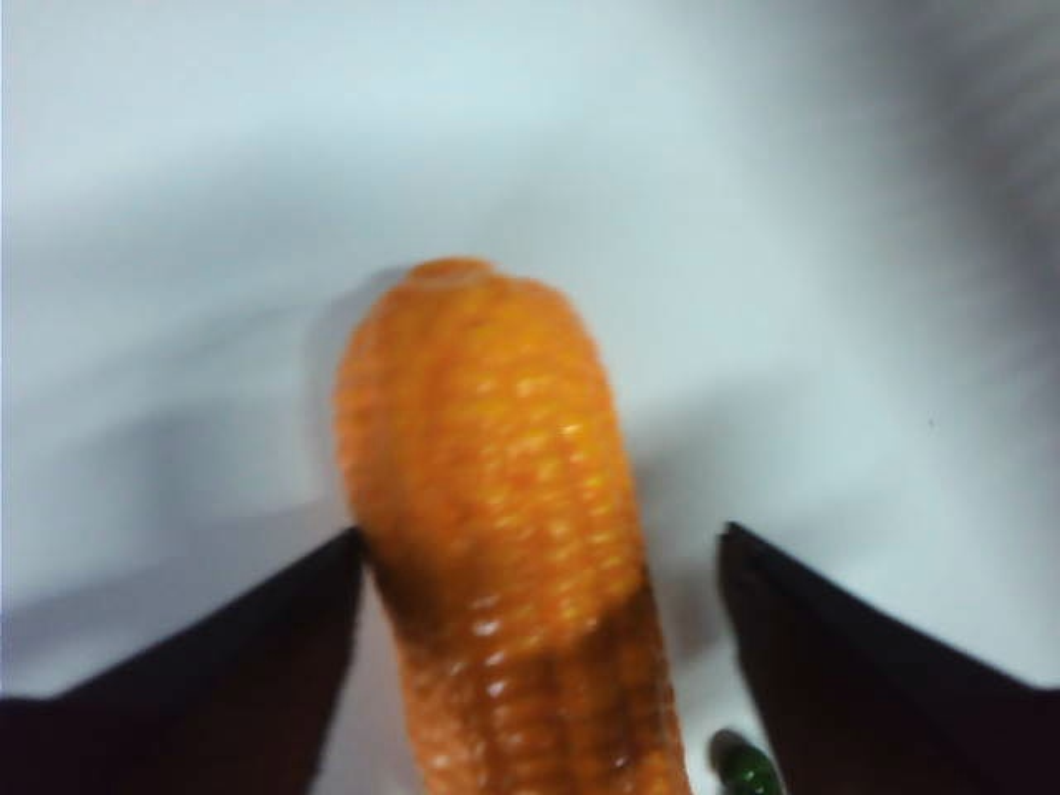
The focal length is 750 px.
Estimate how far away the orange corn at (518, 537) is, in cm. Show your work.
Real size ≈ 4.5 cm
Edges: (375, 574), (635, 508)
Size in pixels = √((635 − 375)² + (574 − 508)²) = 268 px
Depth = focal length × real size / size in pixels = 750 × 4.5 / 268 = 12.6 cm
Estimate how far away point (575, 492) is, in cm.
12.2
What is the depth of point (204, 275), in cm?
16.5
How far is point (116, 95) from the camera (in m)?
0.169
